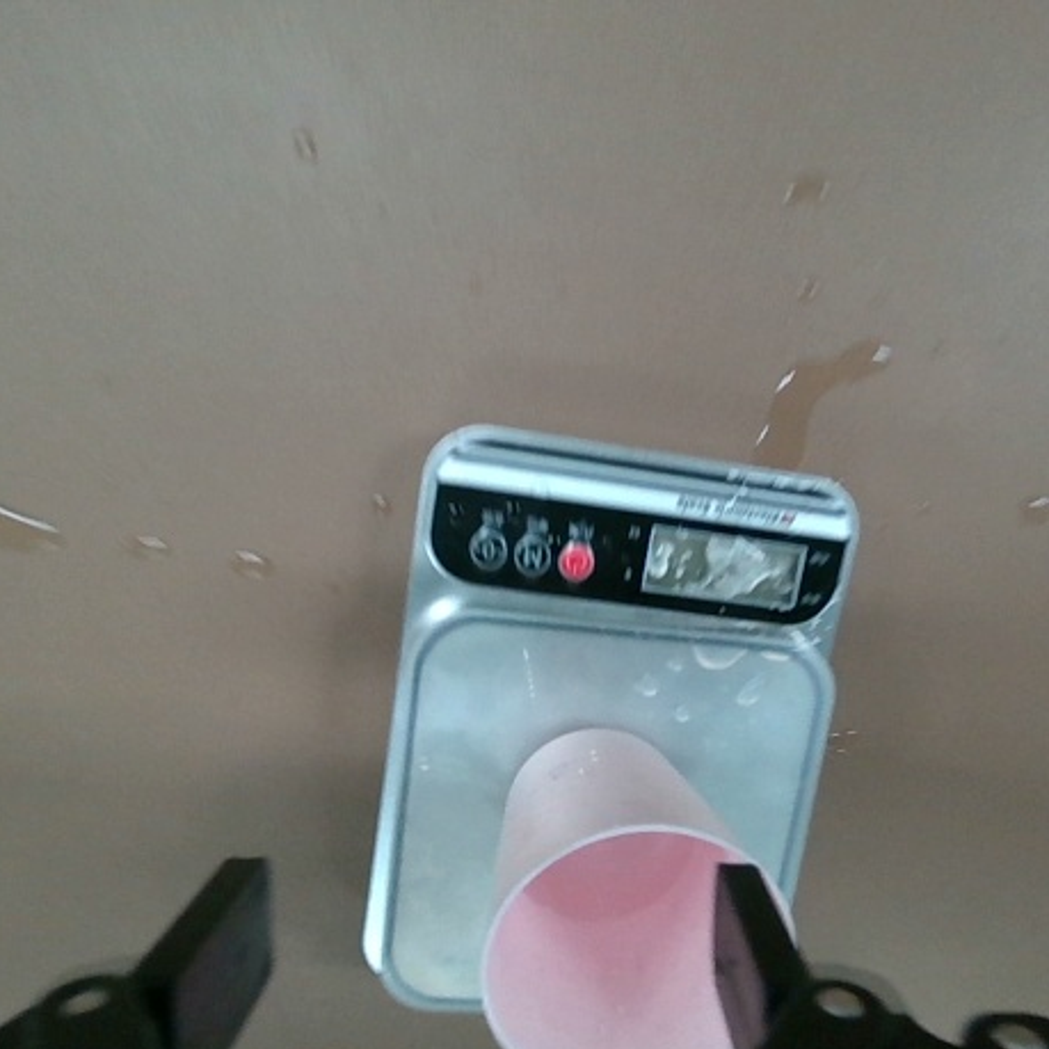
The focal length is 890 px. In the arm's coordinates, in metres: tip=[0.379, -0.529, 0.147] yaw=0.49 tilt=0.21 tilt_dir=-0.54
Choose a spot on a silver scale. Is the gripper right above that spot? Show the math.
Silver scale: pixel (650, 595)
Spot straight below the gripper: (473, 658)
Error right in the picture ≈ 0.056 m
Error up in the picture ≈ 0.018 m
Picture right, in the arm's axes = (cos(yaw), sin(yaw)) = (cos(0.49), sin(0.49)) = (0.882, 0.471)
Picture up, in the arm's axes = (-sin(yaw), cos(yaw)) = (-0.471, 0.882)
Move = error right × picture right + error up × picture up = 0.056 × (0.882, 0.471) + 0.018 × (-0.471, 0.882) = (0.041, 0.042) m
Target = tip + move = (0.379, -0.529) + (0.041, 0.042) = (0.420, -0.487) m
Distance to move = √(0.041² + 0.042²) = 0.059 m
Lined up (within 0.02 m)? 0.059 ≥ 0.02, so no
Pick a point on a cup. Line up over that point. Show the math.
Cup: pixel (599, 999)
Spot straight below the gripper: (473, 658)
Error right in the picture ≈ 0.029 m
Error up in the picture ≈ -0.072 m
Picture right, in the arm's axes = (cos(yaw), sin(yaw)) = (cos(0.49), sin(0.49)) = (0.882, 0.471)
Picture up, in the arm's axes = (-sin(yaw), cos(yaw)) = (-0.471, 0.882)
Move = error right × picture right + error up × picture up = 0.029 × (0.882, 0.471) + (-0.072) × (-0.471, 0.882) = (0.059, -0.050) m
Target = tip + move = (0.379, -0.529) + (0.059, -0.050) = (0.438, -0.579) m
Distance to move = √(0.059² + (-0.050)²) = 0.077 m
Lined up before moving (within 0.02 m)? 0.077 ≥ 0.02, so no
